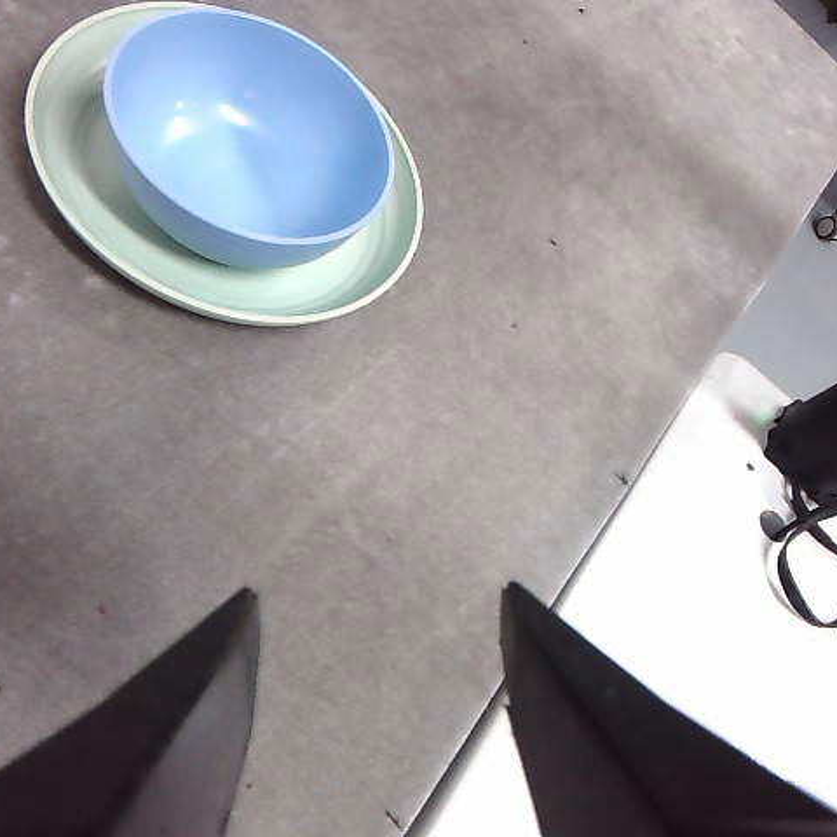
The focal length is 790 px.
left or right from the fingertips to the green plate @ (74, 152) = left
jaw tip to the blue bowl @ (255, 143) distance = 13.9 inches
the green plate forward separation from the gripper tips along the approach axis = 11.5 inches
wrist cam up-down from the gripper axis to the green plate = up by 2.3 inches
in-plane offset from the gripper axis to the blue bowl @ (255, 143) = left by 2.7 inches and up by 2.4 inches
